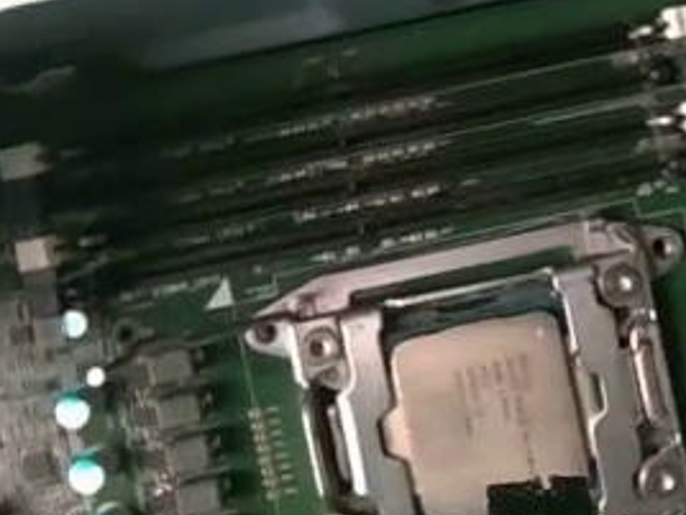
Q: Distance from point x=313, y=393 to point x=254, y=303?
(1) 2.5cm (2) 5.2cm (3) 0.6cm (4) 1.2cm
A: (1)
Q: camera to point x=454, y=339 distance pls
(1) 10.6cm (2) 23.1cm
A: (2)
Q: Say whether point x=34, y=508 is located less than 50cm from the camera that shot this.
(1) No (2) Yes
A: (2)
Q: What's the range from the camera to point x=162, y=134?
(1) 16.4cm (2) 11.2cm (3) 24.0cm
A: (3)
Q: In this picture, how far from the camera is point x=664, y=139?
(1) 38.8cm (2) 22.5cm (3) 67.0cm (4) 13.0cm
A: (2)
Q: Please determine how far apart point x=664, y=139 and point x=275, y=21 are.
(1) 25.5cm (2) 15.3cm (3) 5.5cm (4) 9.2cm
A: (4)
